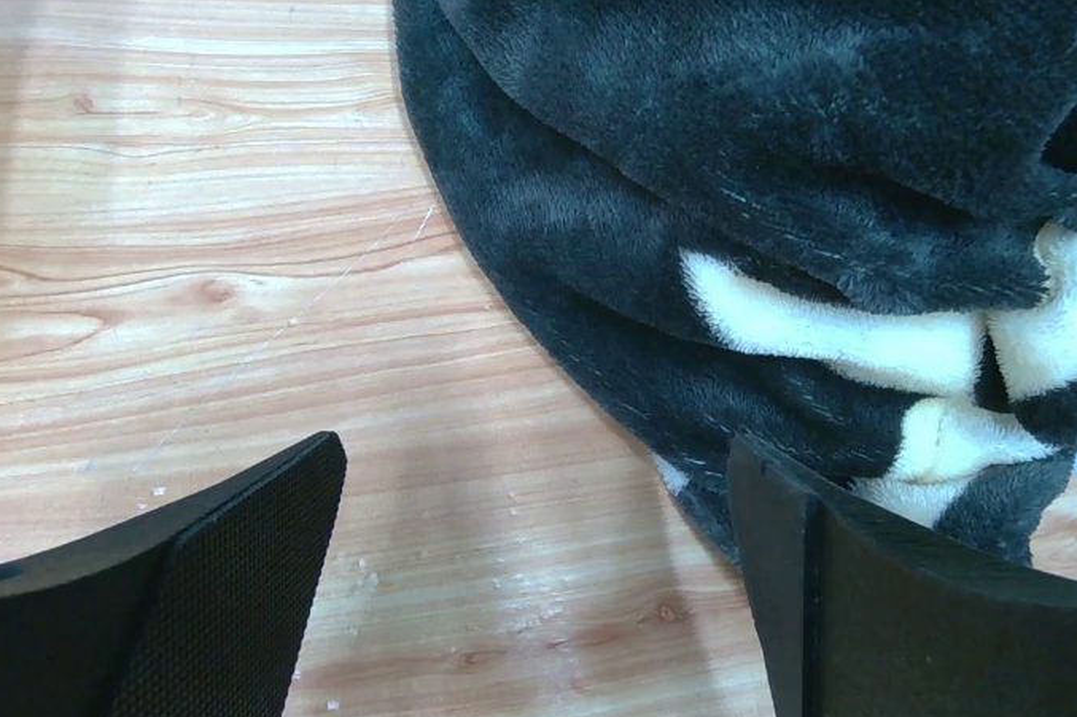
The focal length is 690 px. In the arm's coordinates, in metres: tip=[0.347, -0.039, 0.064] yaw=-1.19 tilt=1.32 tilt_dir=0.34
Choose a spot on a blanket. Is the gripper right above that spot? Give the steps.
Blanket: pixel (641, 344)
Where the gripper would land: (515, 505)
Offset right in the image ≈ 0.031 m
Offset up in the image ≈ 0.039 m
Image right, in the arm's axes = (cos(yaw), sin(yaw)) = (cos(-1.19), sin(-1.19)) = (0.372, -0.928)
Image up, in the arm's axes = (-sin(yaw), cos(yaw)) = (0.928, 0.372)
Move = offset right × image right + offset up × image up = 0.031 × (0.372, -0.928) + 0.039 × (0.928, 0.372) = (0.048, -0.014) m
Goal = tip + move = (0.347, -0.039) + (0.048, -0.014) = (0.395, -0.053) m
Length of the move = √(0.048² + (-0.014)²) = 0.050 m
Lined up (within 0.02 m)? 0.050 ≥ 0.02, so no
